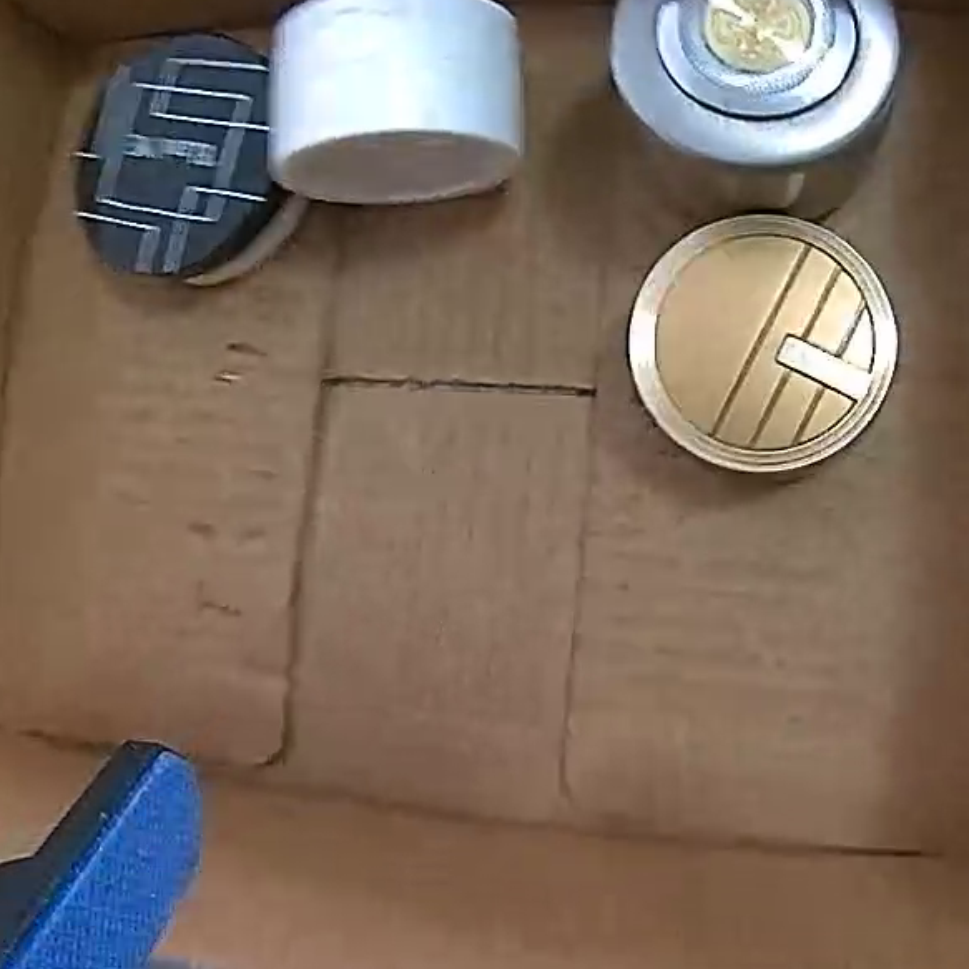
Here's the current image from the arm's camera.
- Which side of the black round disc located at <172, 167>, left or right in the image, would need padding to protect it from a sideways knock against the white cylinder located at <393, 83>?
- Right
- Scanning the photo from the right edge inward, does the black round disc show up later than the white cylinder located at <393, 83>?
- Yes
